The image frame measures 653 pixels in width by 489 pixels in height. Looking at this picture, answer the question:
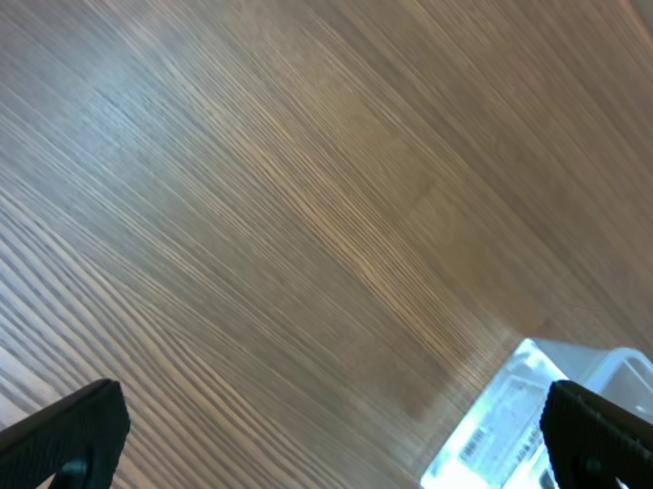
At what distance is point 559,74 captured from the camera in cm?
39.3

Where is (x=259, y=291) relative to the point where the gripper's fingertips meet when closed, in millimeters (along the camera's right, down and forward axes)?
(-50, 0, 224)

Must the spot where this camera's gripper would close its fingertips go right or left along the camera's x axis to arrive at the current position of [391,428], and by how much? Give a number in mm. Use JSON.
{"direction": "right", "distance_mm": 50}

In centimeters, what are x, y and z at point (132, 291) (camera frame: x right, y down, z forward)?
(-12.9, 3.1, 29.6)

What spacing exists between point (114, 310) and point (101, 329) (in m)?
0.015

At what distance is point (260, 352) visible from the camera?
31.9cm

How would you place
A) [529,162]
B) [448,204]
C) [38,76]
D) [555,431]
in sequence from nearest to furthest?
1. [555,431]
2. [38,76]
3. [448,204]
4. [529,162]

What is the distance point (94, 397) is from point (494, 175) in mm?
356

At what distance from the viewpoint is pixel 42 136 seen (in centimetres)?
28.1

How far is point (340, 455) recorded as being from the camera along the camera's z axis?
1.102 ft

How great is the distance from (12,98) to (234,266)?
17.2 cm

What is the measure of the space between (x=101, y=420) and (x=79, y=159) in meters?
0.248

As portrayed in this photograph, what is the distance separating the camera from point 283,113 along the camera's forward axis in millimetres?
323

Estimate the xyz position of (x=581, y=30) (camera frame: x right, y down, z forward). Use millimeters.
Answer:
(237, -199, 400)

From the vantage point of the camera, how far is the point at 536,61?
0.386 meters

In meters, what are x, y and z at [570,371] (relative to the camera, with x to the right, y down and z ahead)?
(0.183, 0.095, 0.324)

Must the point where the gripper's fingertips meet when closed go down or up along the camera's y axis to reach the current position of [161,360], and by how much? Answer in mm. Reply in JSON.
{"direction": "down", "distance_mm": 45}

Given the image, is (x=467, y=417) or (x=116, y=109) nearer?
(x=116, y=109)

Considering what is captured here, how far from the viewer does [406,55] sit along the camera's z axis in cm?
35.1

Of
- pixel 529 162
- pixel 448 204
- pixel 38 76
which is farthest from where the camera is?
pixel 529 162

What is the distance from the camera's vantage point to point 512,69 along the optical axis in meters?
0.379

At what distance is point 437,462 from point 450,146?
259 mm

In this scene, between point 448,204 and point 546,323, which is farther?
point 546,323

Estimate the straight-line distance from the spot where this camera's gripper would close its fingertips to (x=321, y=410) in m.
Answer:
0.254

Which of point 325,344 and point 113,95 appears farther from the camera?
point 325,344

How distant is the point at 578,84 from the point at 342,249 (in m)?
0.276

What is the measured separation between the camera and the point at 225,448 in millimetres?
312
